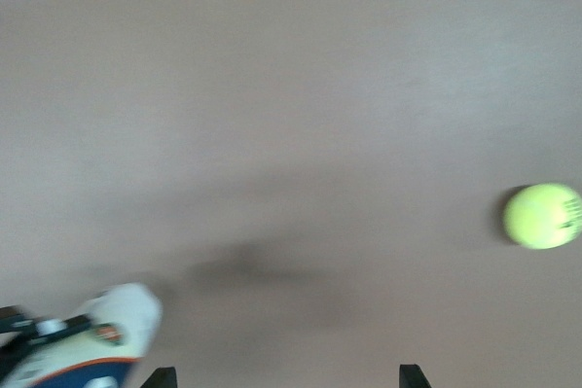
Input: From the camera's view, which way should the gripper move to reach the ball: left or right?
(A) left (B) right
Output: B
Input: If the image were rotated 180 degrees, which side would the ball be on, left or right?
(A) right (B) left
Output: B
